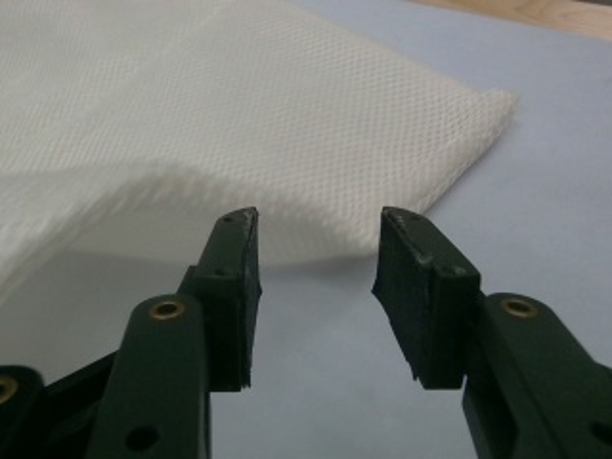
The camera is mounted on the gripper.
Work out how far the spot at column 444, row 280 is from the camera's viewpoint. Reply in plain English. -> 7.3 cm or so.
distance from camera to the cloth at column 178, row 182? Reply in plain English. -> Maybe 15.4 cm.
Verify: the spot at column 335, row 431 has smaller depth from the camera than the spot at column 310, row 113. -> yes
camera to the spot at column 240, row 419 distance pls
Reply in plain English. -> I'd say 15.6 cm.
